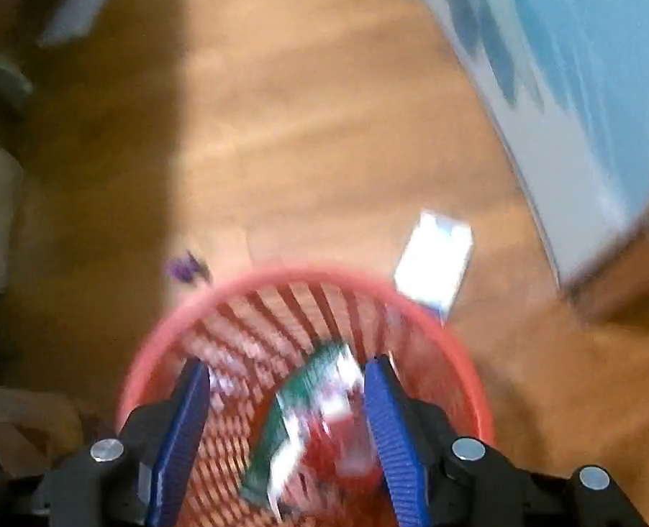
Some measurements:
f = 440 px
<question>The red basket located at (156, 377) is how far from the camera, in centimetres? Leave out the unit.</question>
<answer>31.5</answer>
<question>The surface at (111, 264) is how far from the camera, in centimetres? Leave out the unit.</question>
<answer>63.1</answer>
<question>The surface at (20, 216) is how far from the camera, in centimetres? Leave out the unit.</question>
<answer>70.5</answer>
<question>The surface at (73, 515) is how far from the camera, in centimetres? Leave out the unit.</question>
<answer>5.7</answer>
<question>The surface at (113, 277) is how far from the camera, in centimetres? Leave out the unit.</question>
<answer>62.3</answer>
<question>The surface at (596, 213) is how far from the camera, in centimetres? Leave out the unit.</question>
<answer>38.2</answer>
